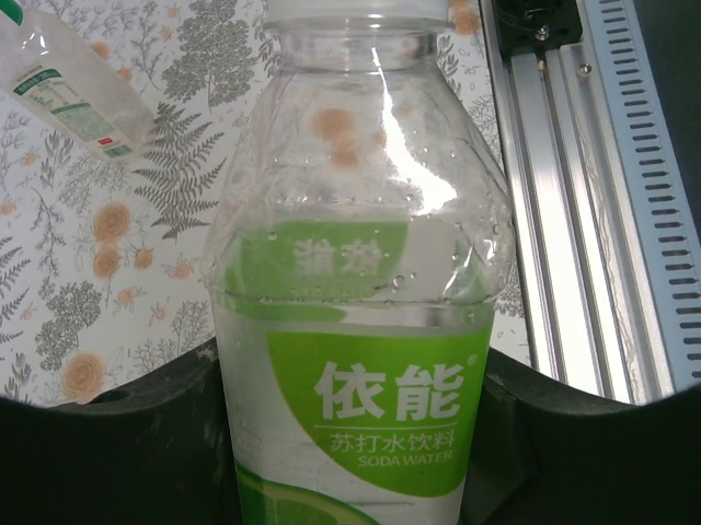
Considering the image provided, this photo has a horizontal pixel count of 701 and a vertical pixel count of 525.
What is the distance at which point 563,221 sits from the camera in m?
0.34

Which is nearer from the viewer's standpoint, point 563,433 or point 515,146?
point 563,433

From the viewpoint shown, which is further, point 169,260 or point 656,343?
point 169,260

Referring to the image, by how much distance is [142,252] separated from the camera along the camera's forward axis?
403 millimetres

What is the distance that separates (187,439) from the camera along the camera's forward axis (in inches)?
2.85

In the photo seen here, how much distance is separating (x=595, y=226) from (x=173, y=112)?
412mm

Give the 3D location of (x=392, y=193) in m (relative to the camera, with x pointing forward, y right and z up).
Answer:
(0.070, 0.008, 0.012)

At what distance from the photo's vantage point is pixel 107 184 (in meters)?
0.43

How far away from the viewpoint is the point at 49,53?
0.32 meters

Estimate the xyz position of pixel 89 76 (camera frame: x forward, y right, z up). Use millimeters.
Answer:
(349, -211, 154)

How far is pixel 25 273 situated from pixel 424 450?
47.6cm

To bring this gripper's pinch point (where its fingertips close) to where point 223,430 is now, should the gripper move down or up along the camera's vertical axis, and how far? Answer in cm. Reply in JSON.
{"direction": "down", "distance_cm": 1.7}

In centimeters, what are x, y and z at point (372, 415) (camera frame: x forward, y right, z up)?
(7.3, 0.5, -2.6)

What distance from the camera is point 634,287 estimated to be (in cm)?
32.1

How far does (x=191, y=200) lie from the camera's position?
0.41 metres

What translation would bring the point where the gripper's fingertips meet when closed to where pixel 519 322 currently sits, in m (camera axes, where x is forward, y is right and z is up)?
(0.178, 0.131, -0.026)

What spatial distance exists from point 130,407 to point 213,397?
0.02m

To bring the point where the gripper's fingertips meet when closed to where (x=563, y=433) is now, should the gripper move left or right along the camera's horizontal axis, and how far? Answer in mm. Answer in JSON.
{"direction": "right", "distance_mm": 24}

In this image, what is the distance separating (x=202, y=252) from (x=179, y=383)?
325mm

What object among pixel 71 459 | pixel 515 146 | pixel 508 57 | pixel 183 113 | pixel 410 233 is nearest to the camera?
pixel 71 459

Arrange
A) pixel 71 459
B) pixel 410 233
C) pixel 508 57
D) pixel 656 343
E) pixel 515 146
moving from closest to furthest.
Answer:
pixel 71 459 < pixel 410 233 < pixel 656 343 < pixel 515 146 < pixel 508 57

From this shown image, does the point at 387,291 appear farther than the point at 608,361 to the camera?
No

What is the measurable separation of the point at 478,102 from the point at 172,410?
15.29 inches

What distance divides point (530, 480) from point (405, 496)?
2.9cm

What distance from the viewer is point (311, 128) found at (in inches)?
2.98

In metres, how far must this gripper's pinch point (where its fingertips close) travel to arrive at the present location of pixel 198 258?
0.28

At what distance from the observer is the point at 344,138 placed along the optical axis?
0.07 m
